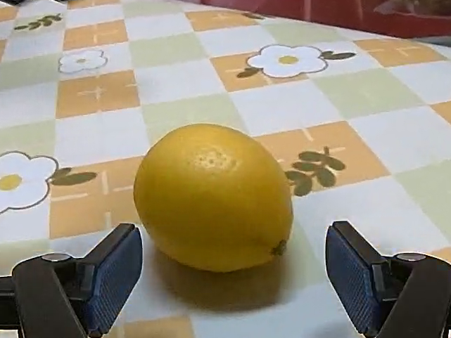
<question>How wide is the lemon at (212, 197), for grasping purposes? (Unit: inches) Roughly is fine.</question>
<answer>2</answer>
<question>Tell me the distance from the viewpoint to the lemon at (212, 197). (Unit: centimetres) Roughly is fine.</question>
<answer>17</answer>
